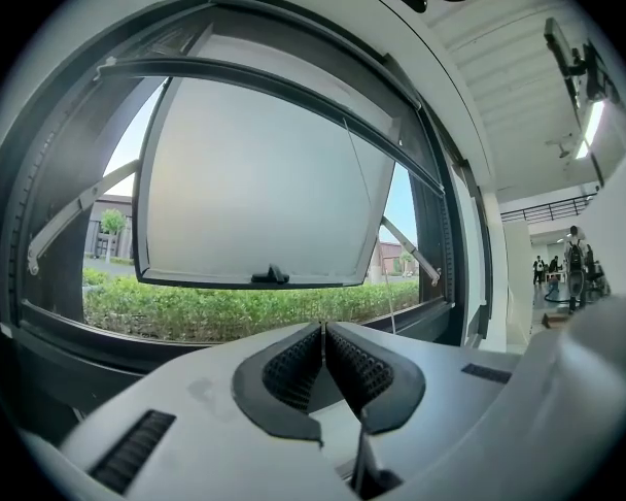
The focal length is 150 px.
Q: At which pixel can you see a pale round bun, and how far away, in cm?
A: No pale round bun in this image.
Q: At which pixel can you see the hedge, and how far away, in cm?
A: <236, 307>, 102 cm
